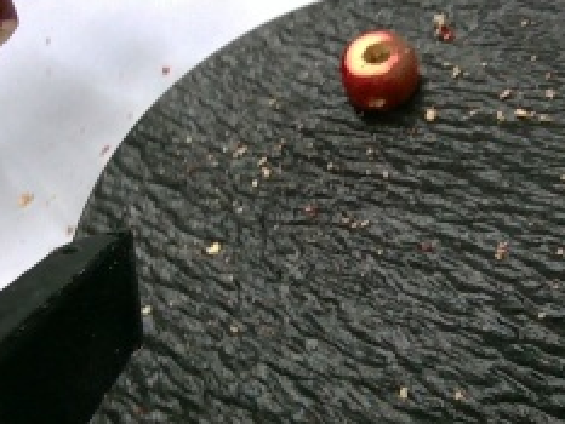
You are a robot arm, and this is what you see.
Point <20, 294> to point <476, 347>, how far (centimetres)? Just the number.
Answer:
10.9
What's the 3D distance point <398, 149> to point <107, 10> (centimetres)? Just the number.
Answer:
23.6
Report the depth value at point <107, 10>. (Unit: centimetres) Just the number.
Answer:
33.5
Next: depth of point <398, 149> minus depth of point <476, 347>. (Unit: centimetres) Just the number.
Answer:
4.8
Compute the norm of the vector from point <498, 23> to point <396, 294>. (Unit: centimetres) Just the number.
Answer:
11.3
How far into the scene is point <13, 216>, counting from the camera (centimetres)? Just the number.
Answer:
24.9
Depth reading at point <396, 294> (centimetres)? Just the number.
Answer:
15.4
How far back from the lens is point <20, 294> (centimetres)? Just the number.
Answer:
7.0
